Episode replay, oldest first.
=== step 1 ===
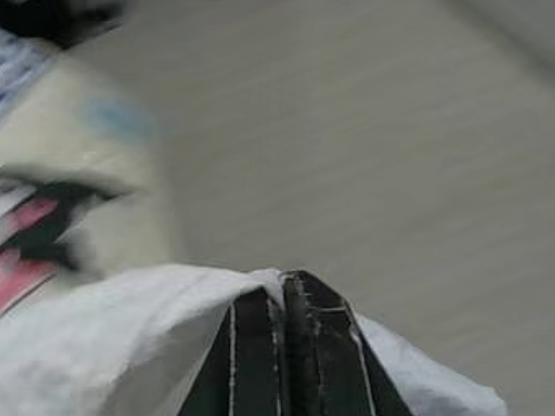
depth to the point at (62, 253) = 53.5 cm.
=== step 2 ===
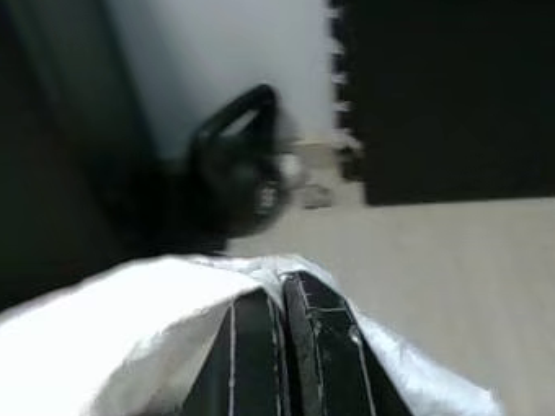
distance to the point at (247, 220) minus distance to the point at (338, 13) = 17.8 cm.
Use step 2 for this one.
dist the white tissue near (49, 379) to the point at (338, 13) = 88.6 cm.
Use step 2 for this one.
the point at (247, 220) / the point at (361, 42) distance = 35.6 cm.
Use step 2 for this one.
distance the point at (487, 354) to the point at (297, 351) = 91.4 cm.
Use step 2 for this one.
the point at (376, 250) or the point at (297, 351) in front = The point at (297, 351).
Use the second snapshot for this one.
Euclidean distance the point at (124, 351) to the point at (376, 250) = 101.3 cm.
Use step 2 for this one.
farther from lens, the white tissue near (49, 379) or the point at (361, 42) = The point at (361, 42).
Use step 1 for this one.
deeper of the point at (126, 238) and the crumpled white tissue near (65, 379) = The point at (126, 238).
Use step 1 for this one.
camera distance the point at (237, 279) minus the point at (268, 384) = 2.4 cm.
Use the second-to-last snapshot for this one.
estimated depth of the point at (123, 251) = 55.3 cm.
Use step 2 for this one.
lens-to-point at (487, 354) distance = 93.2 cm.
